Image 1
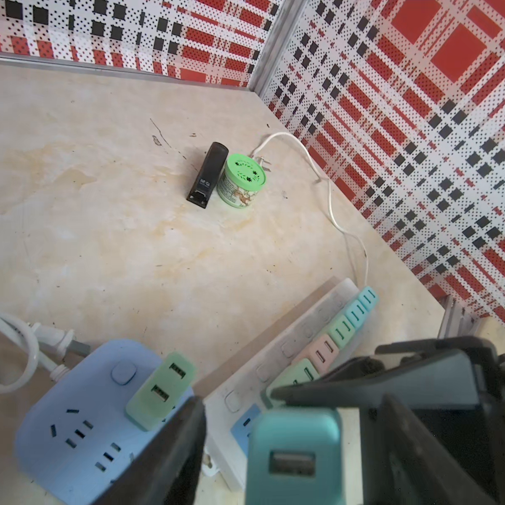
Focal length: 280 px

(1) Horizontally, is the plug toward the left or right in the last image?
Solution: left
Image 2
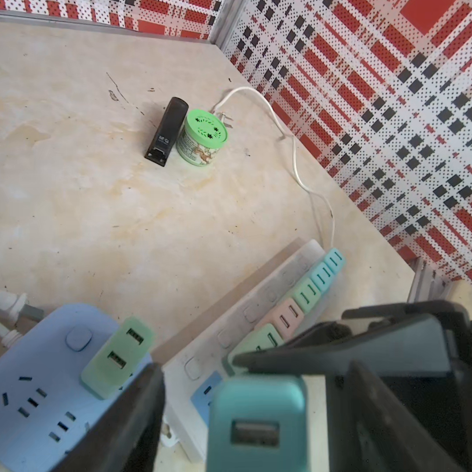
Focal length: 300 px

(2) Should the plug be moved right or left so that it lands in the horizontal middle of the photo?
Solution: right
